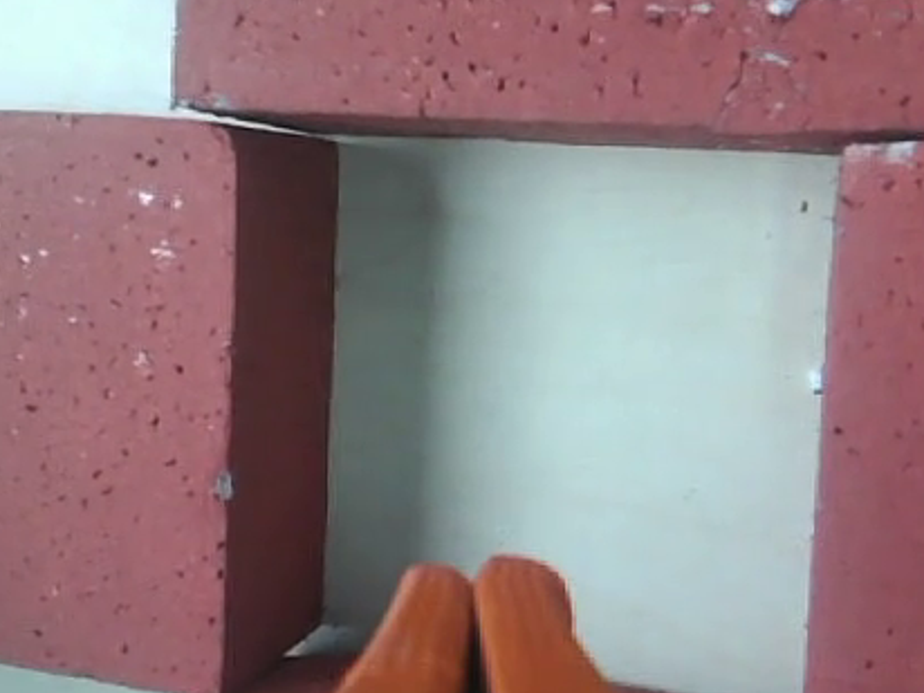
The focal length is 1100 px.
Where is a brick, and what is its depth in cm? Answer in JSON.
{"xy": [45, 326], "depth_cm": 23.3}
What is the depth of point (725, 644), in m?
0.244
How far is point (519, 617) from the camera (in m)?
0.101
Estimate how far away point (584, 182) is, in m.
0.245
